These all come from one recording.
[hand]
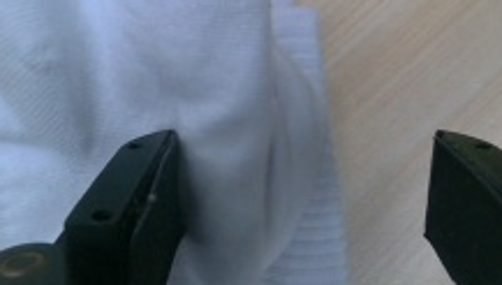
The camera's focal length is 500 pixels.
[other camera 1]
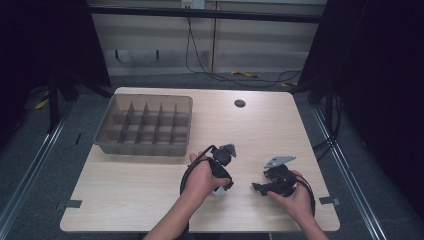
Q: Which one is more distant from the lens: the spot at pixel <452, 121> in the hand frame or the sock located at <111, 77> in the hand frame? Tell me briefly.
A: The spot at pixel <452, 121> in the hand frame is the more distant one.
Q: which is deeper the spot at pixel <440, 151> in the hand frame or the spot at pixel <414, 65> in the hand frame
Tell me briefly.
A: I think the spot at pixel <414, 65> in the hand frame.
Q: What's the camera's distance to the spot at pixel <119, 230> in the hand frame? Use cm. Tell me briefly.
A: Close to 6.8 cm.
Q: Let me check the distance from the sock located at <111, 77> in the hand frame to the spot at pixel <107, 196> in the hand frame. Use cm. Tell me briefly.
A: They're about 3.2 cm apart.
